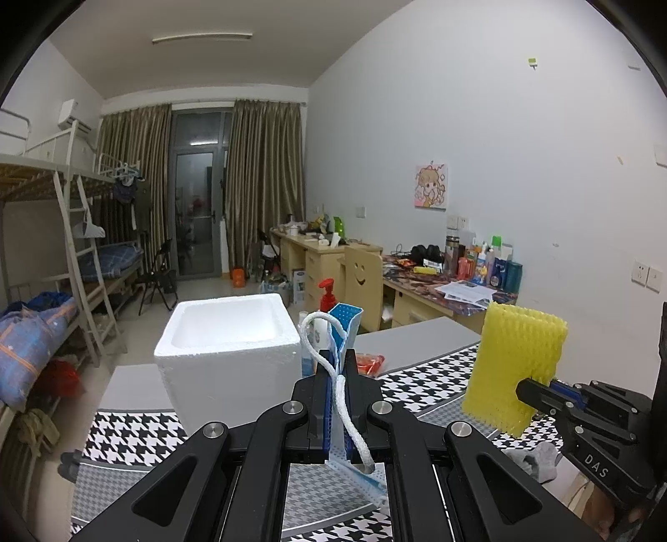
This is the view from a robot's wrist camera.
From where this photo was taken, how far away is the white foam box seen at [229, 333], in metres? Answer in JSON. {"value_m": 0.41}
From the camera's point of view, which is nearer: the spot at [370, 149] or the pump bottle seen at [327, 292]? Answer in JSON. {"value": "pump bottle seen at [327, 292]"}
Which is at a greater distance from the camera, the spot at [131, 324] or the spot at [439, 146]? Answer in JSON. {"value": "spot at [131, 324]"}
Depth to the spot at [211, 111], please. Answer in metres. Answer in JSON. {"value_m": 2.81}
